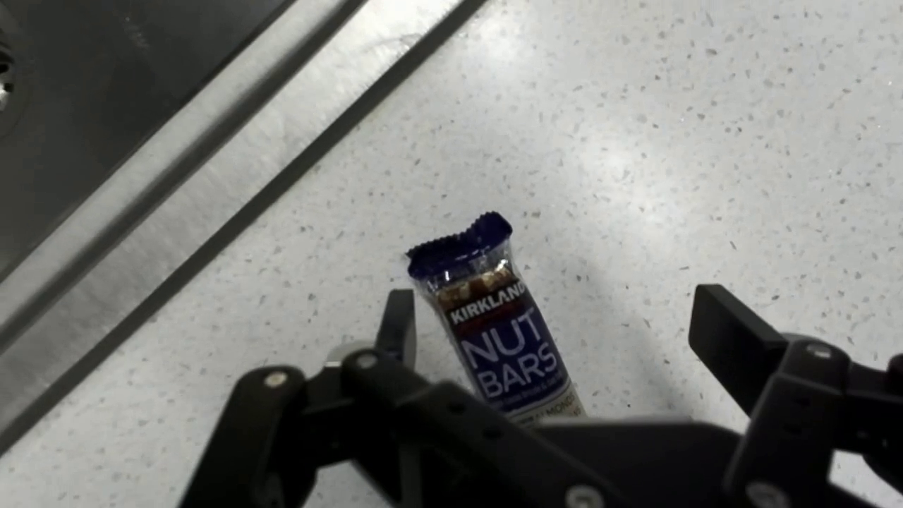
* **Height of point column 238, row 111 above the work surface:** 0.0 inches
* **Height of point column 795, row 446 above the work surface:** 5.2 inches
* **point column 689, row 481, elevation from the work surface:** 5.1 inches
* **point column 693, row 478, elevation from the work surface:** 5.1 inches
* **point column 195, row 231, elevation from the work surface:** 0.0 inches
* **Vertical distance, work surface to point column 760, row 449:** 5.2 inches
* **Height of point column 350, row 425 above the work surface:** 3.9 inches
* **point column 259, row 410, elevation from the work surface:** 4.4 inches
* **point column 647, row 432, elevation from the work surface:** 4.6 inches
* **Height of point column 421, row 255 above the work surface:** 0.6 inches
